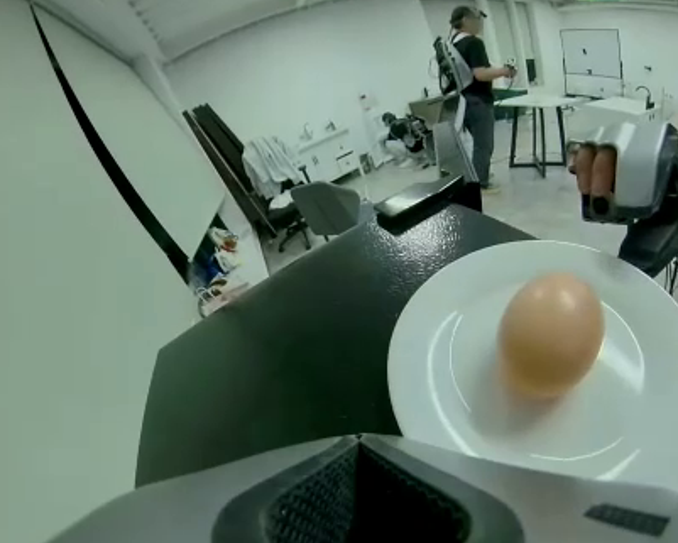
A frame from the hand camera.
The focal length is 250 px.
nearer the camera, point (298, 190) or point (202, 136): Point (298, 190).
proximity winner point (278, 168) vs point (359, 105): Point (278, 168).
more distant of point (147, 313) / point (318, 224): Point (318, 224).
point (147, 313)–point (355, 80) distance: 4.21 meters.
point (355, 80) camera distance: 3.54 meters.
